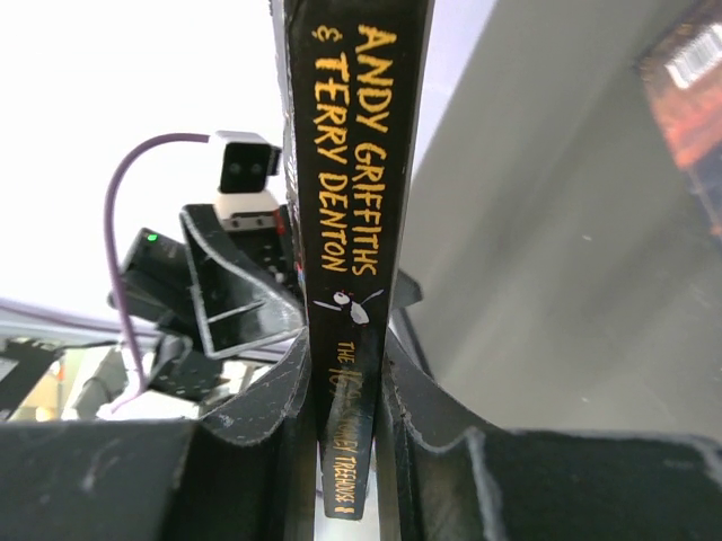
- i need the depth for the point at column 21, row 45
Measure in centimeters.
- About 51.1 cm.
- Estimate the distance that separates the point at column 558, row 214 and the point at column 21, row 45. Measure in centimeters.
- About 61.8 cm.
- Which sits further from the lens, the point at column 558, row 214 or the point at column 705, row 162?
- The point at column 558, row 214.
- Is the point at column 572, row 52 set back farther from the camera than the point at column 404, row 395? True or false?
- True.
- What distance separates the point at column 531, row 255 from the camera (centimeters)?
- About 38.6 cm.
